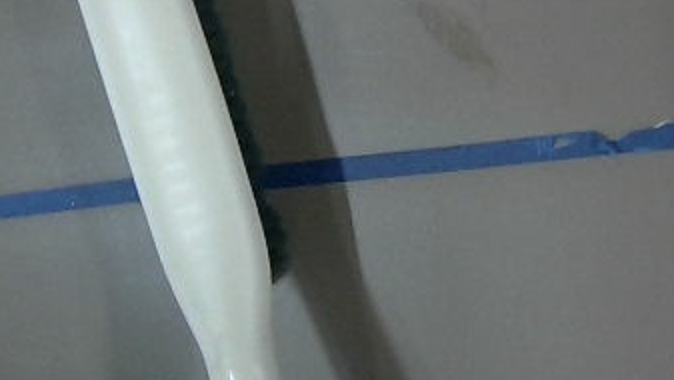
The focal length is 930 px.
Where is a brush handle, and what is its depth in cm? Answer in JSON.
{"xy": [151, 51], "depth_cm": 32.3}
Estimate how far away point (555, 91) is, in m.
0.346
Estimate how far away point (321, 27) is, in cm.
35.8
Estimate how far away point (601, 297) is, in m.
0.345
